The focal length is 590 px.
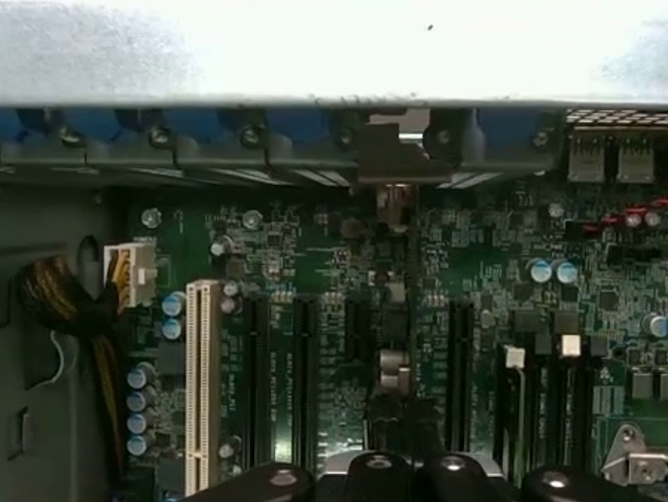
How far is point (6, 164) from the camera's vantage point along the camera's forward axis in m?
0.135

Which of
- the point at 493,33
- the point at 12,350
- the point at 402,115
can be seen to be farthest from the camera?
the point at 12,350

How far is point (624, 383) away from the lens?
0.224 m

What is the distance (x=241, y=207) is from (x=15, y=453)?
11.2 centimetres

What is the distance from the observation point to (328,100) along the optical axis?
0.272ft

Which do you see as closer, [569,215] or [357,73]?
[357,73]

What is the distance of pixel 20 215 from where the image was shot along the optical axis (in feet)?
0.600

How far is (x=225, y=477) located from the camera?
239mm

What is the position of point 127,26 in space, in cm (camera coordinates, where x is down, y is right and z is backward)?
(-3.2, -3.0, -8.4)

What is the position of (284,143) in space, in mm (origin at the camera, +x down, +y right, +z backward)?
(-23, -10, -124)

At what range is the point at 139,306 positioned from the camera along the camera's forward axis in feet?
0.790

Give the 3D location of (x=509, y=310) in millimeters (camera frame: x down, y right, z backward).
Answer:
(23, 69, -226)

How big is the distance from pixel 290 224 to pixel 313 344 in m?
0.048

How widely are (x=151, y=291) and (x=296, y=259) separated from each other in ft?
0.192

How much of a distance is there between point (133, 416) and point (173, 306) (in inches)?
1.85

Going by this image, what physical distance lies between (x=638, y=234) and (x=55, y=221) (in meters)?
0.212

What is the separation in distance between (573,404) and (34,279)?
0.635 feet

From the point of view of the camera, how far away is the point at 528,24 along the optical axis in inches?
3.12

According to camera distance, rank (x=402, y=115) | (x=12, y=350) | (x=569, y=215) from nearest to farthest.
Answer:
(x=402, y=115), (x=12, y=350), (x=569, y=215)

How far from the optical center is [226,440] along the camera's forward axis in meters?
0.238

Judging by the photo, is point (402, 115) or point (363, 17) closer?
point (363, 17)

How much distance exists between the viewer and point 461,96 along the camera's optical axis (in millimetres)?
81
